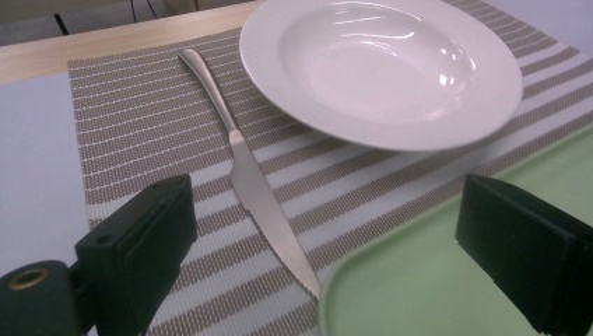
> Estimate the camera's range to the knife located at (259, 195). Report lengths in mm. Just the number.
187
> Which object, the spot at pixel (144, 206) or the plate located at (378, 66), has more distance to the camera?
plate located at (378, 66)
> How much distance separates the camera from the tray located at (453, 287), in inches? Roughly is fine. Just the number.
6
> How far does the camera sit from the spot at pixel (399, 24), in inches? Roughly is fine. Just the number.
11
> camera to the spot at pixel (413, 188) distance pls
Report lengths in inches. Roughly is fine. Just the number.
8
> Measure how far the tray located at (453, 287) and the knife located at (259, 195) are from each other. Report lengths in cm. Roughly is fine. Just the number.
12
